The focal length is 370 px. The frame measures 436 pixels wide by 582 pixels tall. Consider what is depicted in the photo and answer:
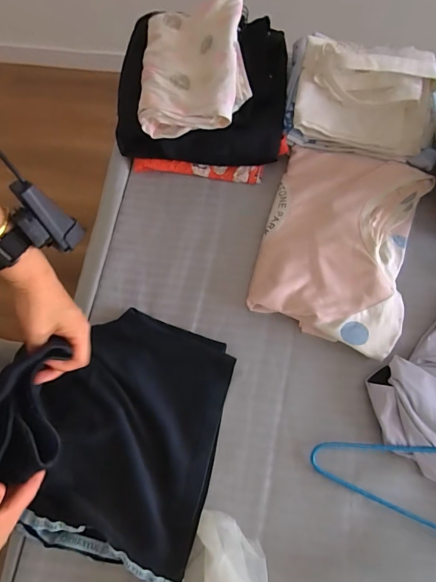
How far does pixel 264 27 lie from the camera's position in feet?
2.154

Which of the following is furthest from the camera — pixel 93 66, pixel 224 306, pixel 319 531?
pixel 93 66

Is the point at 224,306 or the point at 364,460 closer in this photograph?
the point at 364,460

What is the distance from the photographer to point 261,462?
0.473 metres

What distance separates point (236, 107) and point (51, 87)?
1208mm

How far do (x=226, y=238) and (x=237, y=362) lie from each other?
197 millimetres

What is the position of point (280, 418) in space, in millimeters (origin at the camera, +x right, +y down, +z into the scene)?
(84, 170, 490)

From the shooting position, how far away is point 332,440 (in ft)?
1.556

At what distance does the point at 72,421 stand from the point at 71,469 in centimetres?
5.8

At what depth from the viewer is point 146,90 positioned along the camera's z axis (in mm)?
575

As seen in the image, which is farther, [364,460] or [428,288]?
[428,288]

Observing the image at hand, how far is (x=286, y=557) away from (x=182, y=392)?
0.230m

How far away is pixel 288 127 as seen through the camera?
595mm

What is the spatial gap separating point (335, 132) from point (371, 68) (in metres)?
0.099

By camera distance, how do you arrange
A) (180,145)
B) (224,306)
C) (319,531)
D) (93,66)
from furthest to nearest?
1. (93,66)
2. (180,145)
3. (224,306)
4. (319,531)

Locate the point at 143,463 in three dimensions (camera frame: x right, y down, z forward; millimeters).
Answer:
(-95, 220, 469)

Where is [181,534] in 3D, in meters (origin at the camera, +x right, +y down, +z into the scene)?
(-0.043, 0.285, 0.428)

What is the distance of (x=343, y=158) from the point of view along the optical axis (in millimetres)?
591

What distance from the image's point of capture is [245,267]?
0.565 m

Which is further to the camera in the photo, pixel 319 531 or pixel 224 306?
pixel 224 306

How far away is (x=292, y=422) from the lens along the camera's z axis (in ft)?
1.600

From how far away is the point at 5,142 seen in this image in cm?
131.3

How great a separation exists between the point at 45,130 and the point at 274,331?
1.269m
